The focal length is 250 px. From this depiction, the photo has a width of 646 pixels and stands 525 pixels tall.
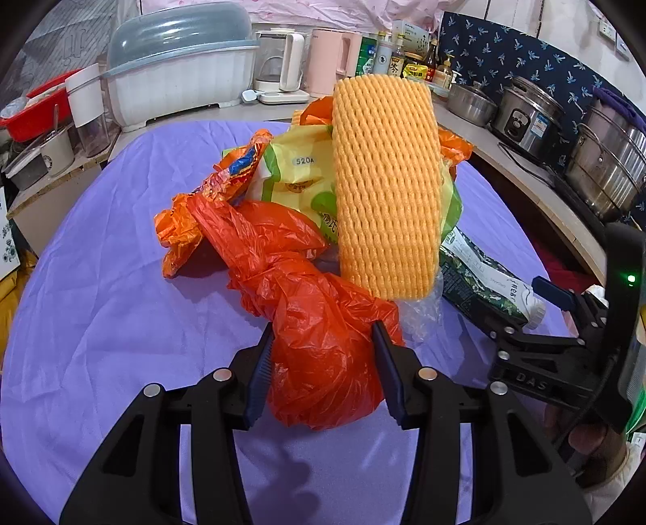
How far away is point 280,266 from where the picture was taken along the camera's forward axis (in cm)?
12.0

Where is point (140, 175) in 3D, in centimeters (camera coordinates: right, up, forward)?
(-23.8, 11.2, 24.2)

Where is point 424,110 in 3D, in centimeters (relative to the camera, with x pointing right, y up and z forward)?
(6.3, 9.5, 12.5)

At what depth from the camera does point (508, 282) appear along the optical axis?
0.575 ft

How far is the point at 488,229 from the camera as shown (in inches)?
11.45

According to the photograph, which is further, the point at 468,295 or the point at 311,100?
the point at 311,100

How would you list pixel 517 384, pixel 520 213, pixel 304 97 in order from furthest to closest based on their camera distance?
pixel 304 97 → pixel 520 213 → pixel 517 384

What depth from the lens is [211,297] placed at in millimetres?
164

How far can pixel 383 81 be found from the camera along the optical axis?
0.12m

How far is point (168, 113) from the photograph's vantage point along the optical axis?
437 mm

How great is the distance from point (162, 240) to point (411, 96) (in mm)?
182

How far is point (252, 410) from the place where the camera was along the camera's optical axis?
0.07 m

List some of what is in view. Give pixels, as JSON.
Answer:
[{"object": "purple cloth", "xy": [101, 283]}]

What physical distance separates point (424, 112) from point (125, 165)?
0.38 meters

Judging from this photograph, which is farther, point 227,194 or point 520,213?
point 520,213

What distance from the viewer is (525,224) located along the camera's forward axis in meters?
0.47

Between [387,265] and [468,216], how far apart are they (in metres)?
0.24

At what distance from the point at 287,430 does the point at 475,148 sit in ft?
2.00
